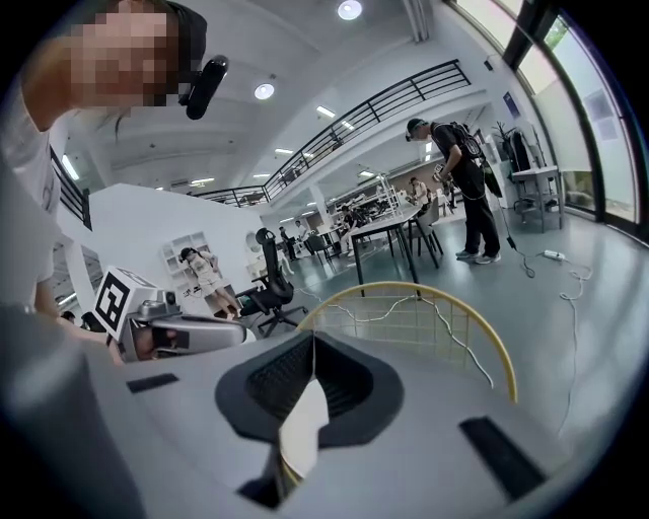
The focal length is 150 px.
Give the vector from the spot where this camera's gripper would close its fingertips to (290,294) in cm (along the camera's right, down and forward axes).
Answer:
(-26.5, 28.6, 143.7)

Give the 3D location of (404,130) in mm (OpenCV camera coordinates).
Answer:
(1917, -2894, 2489)

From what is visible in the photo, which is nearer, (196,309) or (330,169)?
(196,309)

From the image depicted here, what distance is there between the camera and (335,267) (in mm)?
3186

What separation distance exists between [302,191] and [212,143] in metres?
3.68

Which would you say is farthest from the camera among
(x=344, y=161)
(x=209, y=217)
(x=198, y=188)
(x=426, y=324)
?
(x=198, y=188)

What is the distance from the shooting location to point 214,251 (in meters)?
2.87

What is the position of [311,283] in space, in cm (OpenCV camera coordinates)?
(-9.5, 40.2, 280.2)

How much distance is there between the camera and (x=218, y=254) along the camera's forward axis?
9.594 ft

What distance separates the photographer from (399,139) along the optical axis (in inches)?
113.56

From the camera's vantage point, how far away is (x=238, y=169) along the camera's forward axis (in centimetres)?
603.1

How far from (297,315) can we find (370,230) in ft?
4.19

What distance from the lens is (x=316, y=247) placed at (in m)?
3.53

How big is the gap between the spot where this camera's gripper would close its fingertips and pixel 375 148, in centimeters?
444.9

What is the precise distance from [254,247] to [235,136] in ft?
13.88

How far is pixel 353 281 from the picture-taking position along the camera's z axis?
2179 mm

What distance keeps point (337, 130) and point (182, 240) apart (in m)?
4.77

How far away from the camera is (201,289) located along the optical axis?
225.3 cm

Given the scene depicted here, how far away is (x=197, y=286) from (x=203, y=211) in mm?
1610

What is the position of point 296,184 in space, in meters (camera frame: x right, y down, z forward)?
(-0.661, -2.495, 4.662)

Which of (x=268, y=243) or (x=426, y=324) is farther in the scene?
(x=268, y=243)

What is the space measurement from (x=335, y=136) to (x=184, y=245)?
4540mm

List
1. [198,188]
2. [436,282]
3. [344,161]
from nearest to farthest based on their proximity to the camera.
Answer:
[436,282]
[344,161]
[198,188]

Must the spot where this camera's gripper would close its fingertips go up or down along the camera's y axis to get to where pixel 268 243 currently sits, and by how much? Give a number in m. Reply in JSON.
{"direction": "up", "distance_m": 0.222}

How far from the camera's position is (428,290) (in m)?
0.26

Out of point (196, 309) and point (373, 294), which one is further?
point (196, 309)

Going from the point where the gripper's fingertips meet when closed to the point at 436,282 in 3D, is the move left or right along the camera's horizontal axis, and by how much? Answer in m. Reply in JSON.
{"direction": "right", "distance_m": 1.198}
